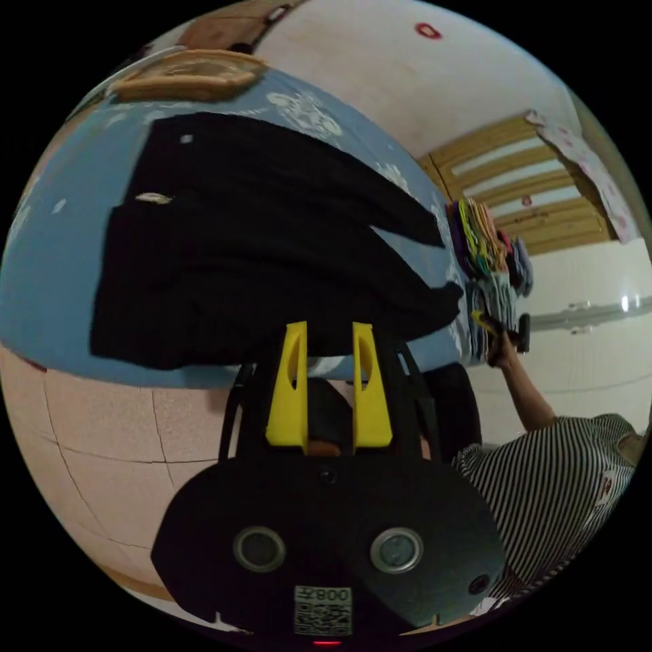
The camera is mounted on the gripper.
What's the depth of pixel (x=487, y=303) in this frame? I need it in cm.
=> 81.8 centimetres.
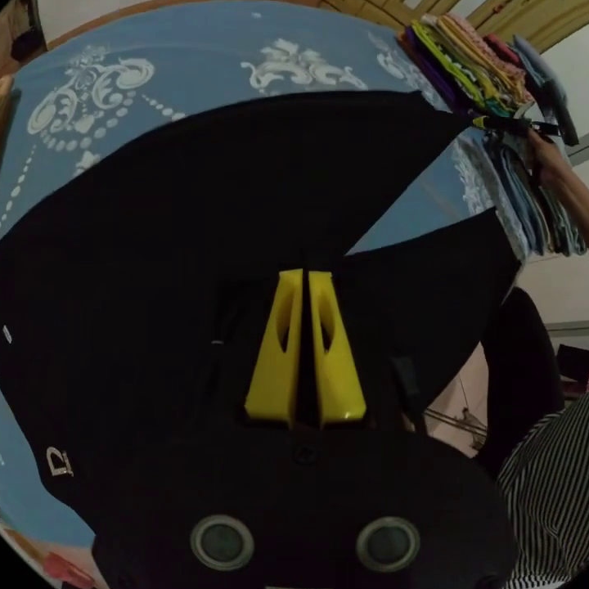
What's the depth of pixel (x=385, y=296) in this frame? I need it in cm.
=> 31.8 centimetres.
